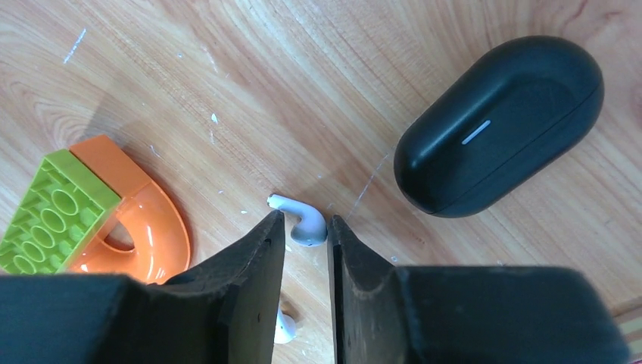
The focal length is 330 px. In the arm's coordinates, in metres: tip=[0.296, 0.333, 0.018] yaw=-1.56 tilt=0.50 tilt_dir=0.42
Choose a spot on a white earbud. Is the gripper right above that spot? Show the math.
White earbud: at (308, 234)
Spot straight below the gripper: (305, 218)
Gap right in the image ≈ 0.001 m
Gap up in the image ≈ -0.008 m
Image right, in the arm's axes = (cos(yaw), sin(yaw)) = (cos(-1.56), sin(-1.56)) = (0.011, -1.000)
Image up, in the arm's axes = (-sin(yaw), cos(yaw)) = (1.000, 0.011)
Move = gap right · image right + gap up · image up = 0.001 · (0.011, -1.000) + (-0.008) · (1.000, 0.011) = (-0.008, -0.001) m
Goal = tip + move = (0.296, 0.333) + (-0.008, -0.001) = (0.288, 0.332) m
Distance to move = √((-0.008)² + (-0.001)²) = 0.008 m
Lined up (within 0.02 m)? 0.008 < 0.02, so yes
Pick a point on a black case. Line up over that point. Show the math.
Black case: at (525, 98)
Spot straight below the gripper: (305, 218)
Gap right in the image ≈ 0.073 m
Gap up in the image ≈ 0.060 m
Image right, in the arm's axes = (cos(yaw), sin(yaw)) = (cos(-1.56), sin(-1.56)) = (0.011, -1.000)
Image up, in the arm's axes = (-sin(yaw), cos(yaw)) = (1.000, 0.011)
Move = gap right · image right + gap up · image up = 0.073 · (0.011, -1.000) + 0.060 · (1.000, 0.011) = (0.061, -0.072) m
Goal = tip + move = (0.296, 0.333) + (0.061, -0.072) = (0.357, 0.261) m
Distance to move = √(0.061² + (-0.072)²) = 0.094 m
Lined up to begin with (within 0.02 m)? 0.094 ≥ 0.02, so no
